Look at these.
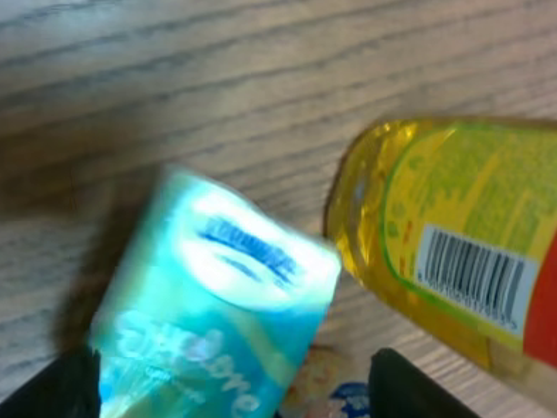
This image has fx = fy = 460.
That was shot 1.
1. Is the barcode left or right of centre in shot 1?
right
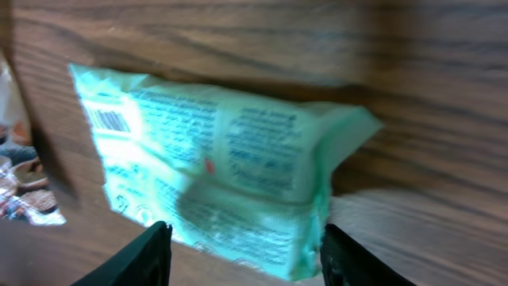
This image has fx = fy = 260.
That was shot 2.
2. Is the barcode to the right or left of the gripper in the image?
left
